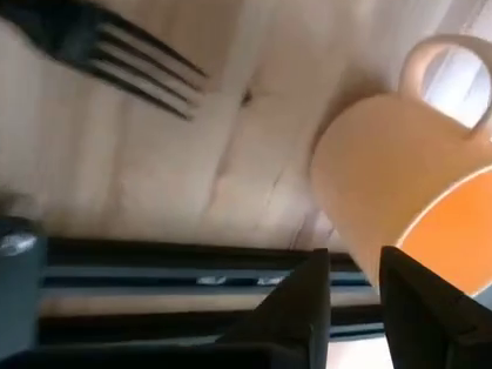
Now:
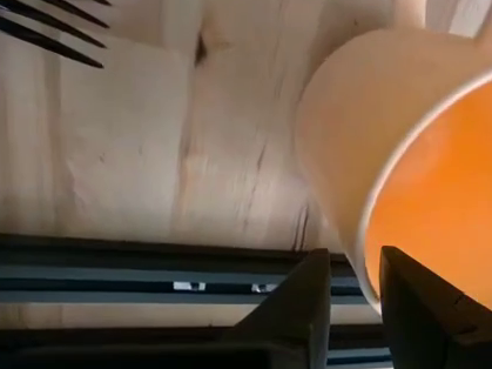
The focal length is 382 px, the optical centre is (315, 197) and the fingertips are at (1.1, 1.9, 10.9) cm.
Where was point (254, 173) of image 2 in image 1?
[270, 190]
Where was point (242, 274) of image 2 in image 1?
[254, 270]
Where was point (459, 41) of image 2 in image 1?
[456, 131]
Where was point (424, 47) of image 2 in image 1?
[431, 129]
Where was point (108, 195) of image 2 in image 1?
[150, 205]
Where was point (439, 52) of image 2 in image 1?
[441, 138]
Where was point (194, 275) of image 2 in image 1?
[216, 272]
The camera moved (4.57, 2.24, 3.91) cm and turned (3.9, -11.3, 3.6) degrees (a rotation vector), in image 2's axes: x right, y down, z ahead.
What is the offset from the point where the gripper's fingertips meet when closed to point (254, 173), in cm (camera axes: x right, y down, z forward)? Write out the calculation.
Match in image 1: (270, 190)
Lens distortion: small
With the camera's turn undone = (270, 190) rotated by (-3.9, 11.3, -3.6) degrees = (346, 217)
Disparity in x = 346 - 254 = 92 px
Pixels from centre = 346 - 315 = 31 px
Depth = (focal length · move right - pixels from centre · move ahead) / disparity = (382 · 4.57 - 31 · 3.91) / 92 = (1745.74 - 121.21) / 92 = 1624.53 / 92 = 17.7 cm
Right of the camera = (x - centre x) · depth / focal length = (254 - 315) · 17.7 / 382 = -2.8 cm
Down from the camera = (y - centre y) · depth / focal length = (173 - 197) · 17.7 / 382 = -1.1 cm
Offset = (right, down, depth) - fingertips = (-2.8, -1.1, 17.7) - (1.1, 1.9, 10.9) = (-3.9, -3.0, 6.8) cm
Would closing now pinch that exact spot? no
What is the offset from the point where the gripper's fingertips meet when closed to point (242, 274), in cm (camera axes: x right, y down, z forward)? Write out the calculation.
Match in image 1: (254, 270)
Lens distortion: small
With the camera's turn undone = (254, 270) rotated by (-3.9, 11.3, -3.6) degrees = (335, 298)
Disparity in x = 335 - 242 = 93 px
Pixels from centre = 335 - 315 = 20 px
Depth = (focal length · move right - pixels from centre · move ahead) / disparity = (382 · 4.57 - 20 · 3.91) / 93 = (1745.74 - 78.2) / 93 = 1667.54 / 93 = 17.9 cm
Right of the camera = (x - centre x) · depth / focal length = (242 - 315) · 17.9 / 382 = -3.4 cm
Down from the camera = (y - centre y) · depth / focal length = (274 - 197) · 17.9 / 382 = 3.6 cm
Offset = (right, down, depth) - fingertips = (-3.4, 3.6, 17.9) - (1.1, 1.9, 10.9) = (-4.5, 1.7, 7.0) cm
Would closing now pinch that exact spot? no
